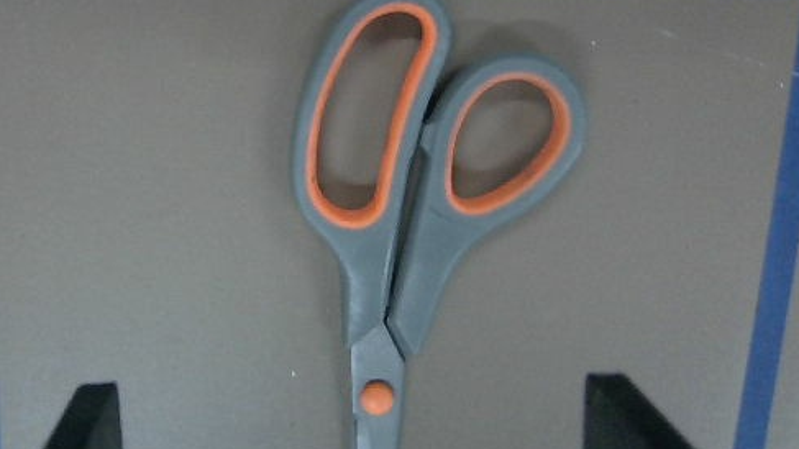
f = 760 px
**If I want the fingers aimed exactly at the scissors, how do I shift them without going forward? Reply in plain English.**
The move is 1.8 centimetres right and 1.0 centimetres up.

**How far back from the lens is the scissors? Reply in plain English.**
The depth is 21.9 centimetres.

